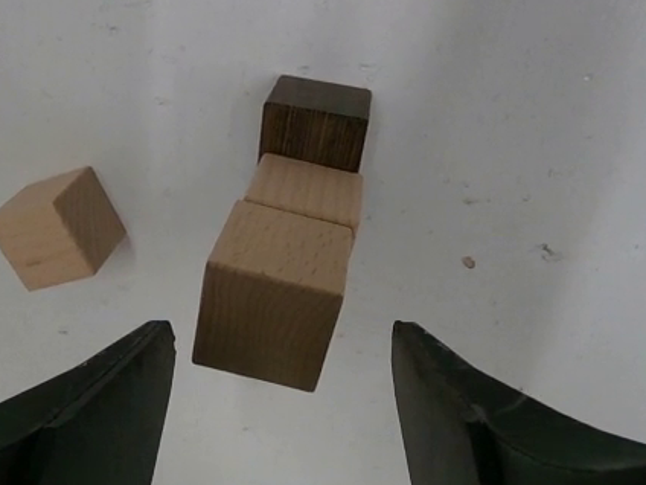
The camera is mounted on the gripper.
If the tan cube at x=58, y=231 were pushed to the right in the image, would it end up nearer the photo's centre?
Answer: yes
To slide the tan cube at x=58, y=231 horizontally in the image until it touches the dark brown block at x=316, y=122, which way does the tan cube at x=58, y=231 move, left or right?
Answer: right
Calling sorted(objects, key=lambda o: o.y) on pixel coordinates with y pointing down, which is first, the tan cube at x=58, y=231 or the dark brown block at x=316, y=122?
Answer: the dark brown block
